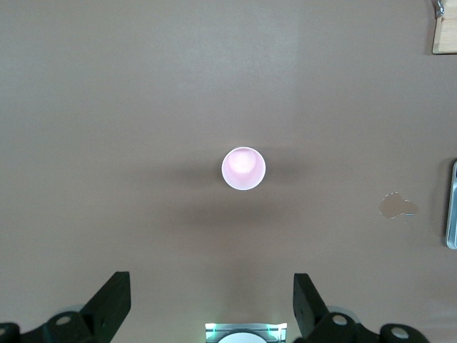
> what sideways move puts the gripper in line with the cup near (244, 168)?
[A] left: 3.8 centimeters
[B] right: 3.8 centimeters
B
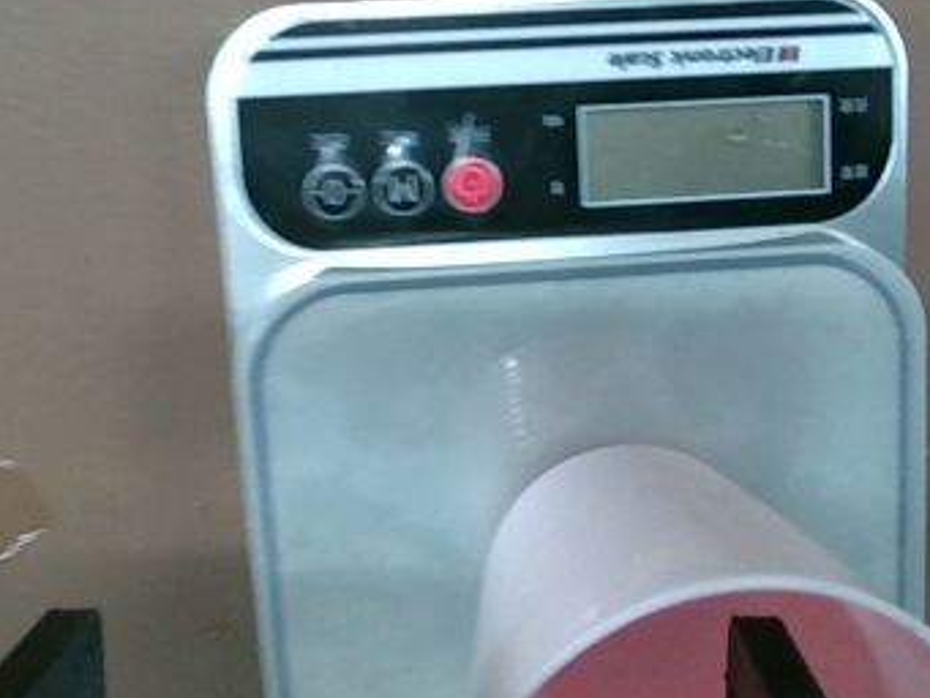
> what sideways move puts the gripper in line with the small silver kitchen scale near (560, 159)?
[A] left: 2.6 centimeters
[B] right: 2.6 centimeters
B
